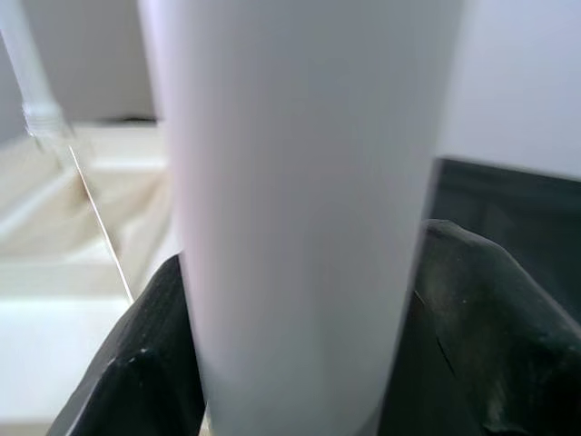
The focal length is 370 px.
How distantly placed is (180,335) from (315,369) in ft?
0.076

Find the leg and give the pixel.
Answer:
(300, 209)

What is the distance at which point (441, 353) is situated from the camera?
70 millimetres

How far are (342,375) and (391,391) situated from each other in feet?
0.040

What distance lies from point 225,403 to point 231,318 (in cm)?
2.0

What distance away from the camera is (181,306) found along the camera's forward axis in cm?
6.4

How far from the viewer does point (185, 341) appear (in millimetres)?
62

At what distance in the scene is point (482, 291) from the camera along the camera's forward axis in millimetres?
62

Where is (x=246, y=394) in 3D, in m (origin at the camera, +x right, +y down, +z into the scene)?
(-0.008, 0.031, 0.062)

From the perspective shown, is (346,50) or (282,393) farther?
(282,393)

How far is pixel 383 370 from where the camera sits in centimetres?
6.1

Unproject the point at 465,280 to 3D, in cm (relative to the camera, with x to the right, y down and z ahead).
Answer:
(3.1, 1.2, 6.5)

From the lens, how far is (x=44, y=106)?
40.7 cm

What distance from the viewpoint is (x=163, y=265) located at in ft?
0.239

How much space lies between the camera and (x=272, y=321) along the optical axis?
54mm
